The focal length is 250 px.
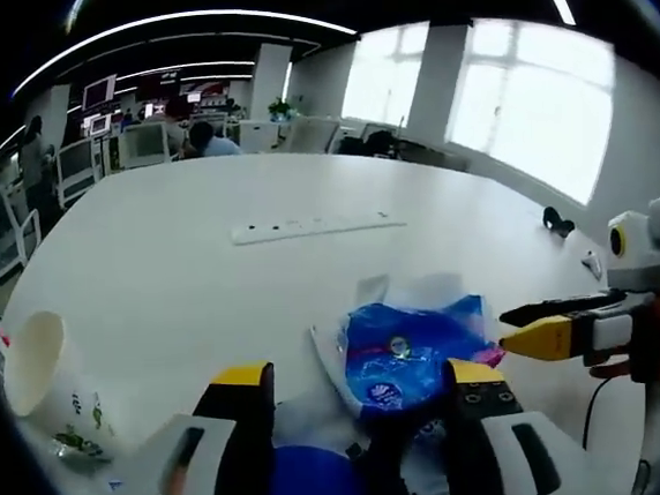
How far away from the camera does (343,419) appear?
12.1 centimetres

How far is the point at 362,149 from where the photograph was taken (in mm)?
2440

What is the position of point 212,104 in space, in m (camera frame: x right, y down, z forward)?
(-2.817, -3.389, 4.576)

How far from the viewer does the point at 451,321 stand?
16.8 centimetres

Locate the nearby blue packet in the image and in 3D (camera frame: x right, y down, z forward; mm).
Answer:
[407, 352], at (51, 70, 147)

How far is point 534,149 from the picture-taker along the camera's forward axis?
155.5cm

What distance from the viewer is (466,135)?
2205 millimetres

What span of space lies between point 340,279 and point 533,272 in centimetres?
37.3

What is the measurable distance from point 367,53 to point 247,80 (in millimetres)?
3038

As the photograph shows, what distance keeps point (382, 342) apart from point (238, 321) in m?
0.121

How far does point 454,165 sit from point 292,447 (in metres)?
2.662

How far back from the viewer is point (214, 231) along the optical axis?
0.312 metres

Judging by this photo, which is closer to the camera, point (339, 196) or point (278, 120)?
point (339, 196)

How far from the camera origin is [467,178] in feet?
3.655

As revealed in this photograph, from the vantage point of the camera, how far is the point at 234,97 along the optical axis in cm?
470.0

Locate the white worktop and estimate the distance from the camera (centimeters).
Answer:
(188,265), 24.2 centimeters

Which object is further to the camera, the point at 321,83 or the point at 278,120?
the point at 321,83

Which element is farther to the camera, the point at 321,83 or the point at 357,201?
the point at 321,83

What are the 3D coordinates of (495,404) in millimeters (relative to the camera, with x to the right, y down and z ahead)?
(56, 54, 56)
